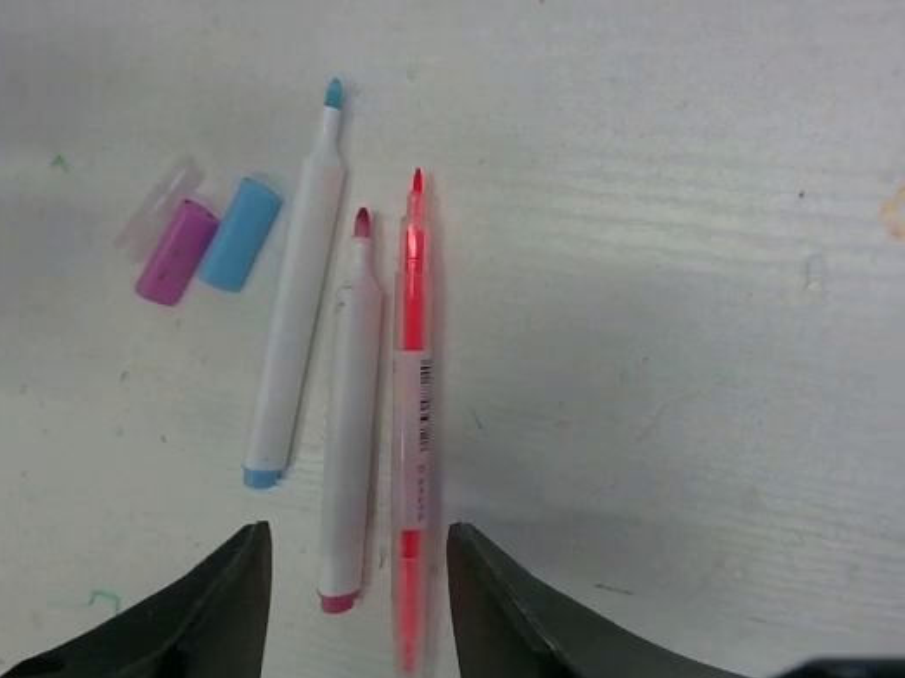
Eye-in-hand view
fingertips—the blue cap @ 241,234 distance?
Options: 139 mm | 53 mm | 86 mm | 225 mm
86 mm

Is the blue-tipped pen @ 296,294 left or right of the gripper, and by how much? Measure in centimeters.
left 1.7 cm

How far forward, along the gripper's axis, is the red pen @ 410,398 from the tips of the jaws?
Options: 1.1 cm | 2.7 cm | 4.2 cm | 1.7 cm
4.2 cm

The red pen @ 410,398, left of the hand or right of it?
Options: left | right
right

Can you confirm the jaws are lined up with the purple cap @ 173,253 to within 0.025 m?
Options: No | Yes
No

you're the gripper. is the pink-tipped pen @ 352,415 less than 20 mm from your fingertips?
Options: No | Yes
No

